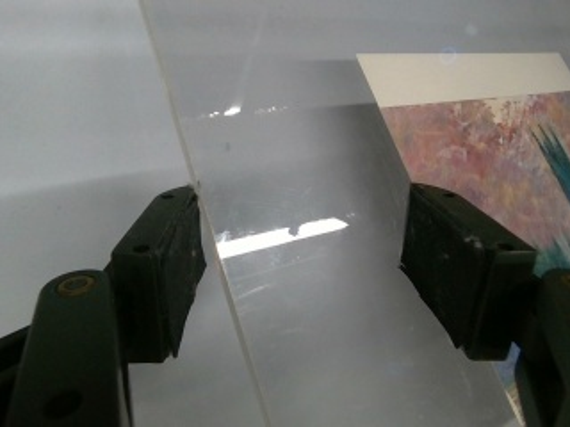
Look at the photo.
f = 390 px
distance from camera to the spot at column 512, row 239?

7.5cm

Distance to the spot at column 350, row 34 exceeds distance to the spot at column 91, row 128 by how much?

5.5cm

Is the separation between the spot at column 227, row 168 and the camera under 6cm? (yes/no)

No

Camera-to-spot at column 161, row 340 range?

7.4cm

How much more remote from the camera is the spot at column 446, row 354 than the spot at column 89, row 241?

5.0cm

